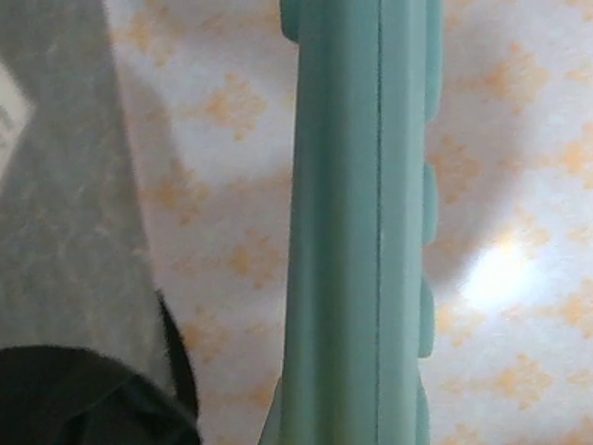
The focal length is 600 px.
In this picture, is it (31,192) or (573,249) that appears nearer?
(31,192)

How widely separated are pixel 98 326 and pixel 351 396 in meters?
0.437

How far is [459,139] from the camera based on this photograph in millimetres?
523

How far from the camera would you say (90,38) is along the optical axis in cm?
50.0

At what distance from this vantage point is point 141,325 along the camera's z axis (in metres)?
0.537

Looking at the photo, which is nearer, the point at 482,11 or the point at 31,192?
the point at 31,192

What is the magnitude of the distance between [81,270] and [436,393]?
348mm

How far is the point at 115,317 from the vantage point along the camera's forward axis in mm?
490

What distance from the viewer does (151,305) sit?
1.852 feet

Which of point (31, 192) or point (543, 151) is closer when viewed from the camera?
point (31, 192)

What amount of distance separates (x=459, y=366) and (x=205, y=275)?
0.262m

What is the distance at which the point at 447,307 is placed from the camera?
21.81 inches

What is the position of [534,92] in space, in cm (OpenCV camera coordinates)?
(20.5, -11.2, 50.7)

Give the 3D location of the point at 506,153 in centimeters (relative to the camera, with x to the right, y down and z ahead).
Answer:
(18.6, -6.1, 51.9)

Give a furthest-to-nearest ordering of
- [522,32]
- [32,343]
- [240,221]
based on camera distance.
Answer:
1. [240,221]
2. [522,32]
3. [32,343]

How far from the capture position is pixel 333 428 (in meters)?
0.061

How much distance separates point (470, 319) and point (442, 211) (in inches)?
4.25

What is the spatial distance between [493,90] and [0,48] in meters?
0.374

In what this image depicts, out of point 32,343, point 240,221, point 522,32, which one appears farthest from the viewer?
point 240,221

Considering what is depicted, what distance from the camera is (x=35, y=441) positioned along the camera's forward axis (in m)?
0.205

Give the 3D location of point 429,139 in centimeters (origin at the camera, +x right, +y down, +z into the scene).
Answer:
(11.8, -7.3, 52.7)

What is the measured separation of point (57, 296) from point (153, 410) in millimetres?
151

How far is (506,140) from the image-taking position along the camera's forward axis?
0.518m
